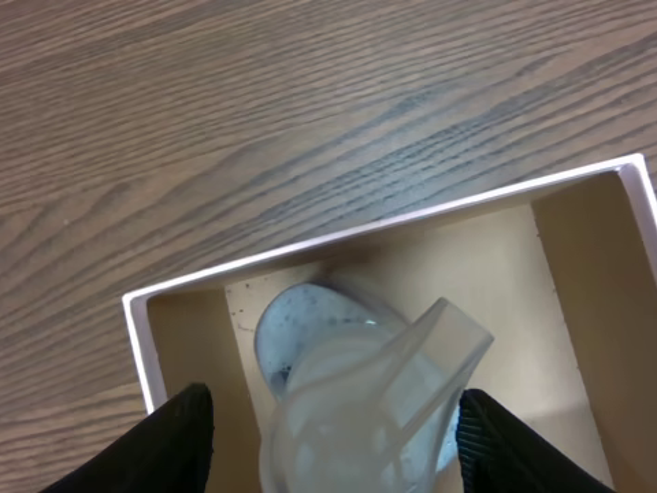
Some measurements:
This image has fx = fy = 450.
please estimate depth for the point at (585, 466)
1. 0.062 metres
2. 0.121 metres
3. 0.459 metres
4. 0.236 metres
4. 0.236 metres
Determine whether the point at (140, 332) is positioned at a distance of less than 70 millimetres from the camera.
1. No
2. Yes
1. No
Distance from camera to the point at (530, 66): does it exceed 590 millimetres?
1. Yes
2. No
2. No
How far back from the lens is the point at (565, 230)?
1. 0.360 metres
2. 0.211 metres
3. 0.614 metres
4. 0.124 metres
2. 0.211 metres
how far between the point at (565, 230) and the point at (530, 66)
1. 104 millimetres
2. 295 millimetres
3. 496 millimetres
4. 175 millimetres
1. 104 millimetres
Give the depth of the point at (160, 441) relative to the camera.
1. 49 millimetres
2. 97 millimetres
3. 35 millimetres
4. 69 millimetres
4. 69 millimetres
